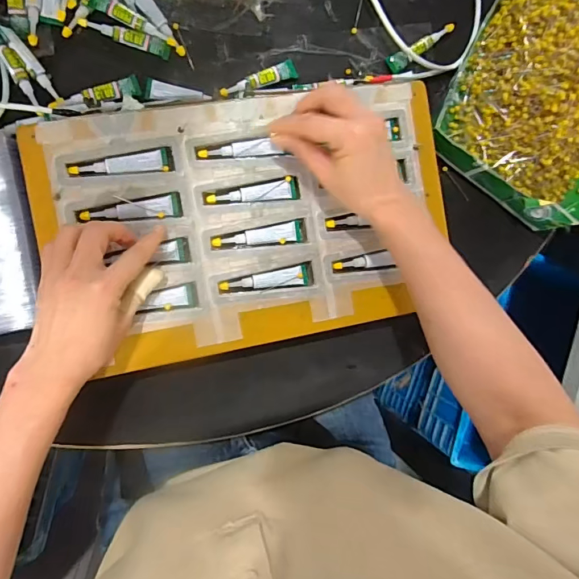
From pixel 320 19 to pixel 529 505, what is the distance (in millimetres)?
437

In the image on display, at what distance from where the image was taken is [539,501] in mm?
264

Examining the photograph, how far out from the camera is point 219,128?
0.370 meters

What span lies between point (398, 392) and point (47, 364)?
2.660 feet

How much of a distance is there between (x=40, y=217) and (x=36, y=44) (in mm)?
160

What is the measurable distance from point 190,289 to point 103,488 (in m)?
0.285

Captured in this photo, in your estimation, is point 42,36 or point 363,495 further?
point 42,36

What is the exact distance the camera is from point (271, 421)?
0.475 meters

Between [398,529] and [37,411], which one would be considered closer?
[398,529]

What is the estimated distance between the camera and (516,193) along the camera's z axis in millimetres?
460

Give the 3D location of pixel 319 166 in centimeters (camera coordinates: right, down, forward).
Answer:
(2.3, -10.0, 34.5)

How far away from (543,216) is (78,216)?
18.01 inches

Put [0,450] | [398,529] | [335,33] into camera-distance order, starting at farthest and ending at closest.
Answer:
[335,33], [0,450], [398,529]

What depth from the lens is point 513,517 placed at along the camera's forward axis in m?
0.264

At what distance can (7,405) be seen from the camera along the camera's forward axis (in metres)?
0.294

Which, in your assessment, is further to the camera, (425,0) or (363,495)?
(425,0)

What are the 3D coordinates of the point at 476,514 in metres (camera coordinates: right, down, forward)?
(0.108, 0.130, 0.273)

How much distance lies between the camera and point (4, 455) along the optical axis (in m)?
0.283

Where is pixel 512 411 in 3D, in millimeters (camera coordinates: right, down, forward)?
(160, 87, 337)

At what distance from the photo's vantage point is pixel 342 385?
47.0cm

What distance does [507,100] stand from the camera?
44.9cm

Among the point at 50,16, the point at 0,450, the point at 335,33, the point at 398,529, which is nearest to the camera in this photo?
the point at 398,529

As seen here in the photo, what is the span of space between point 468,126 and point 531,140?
0.061m
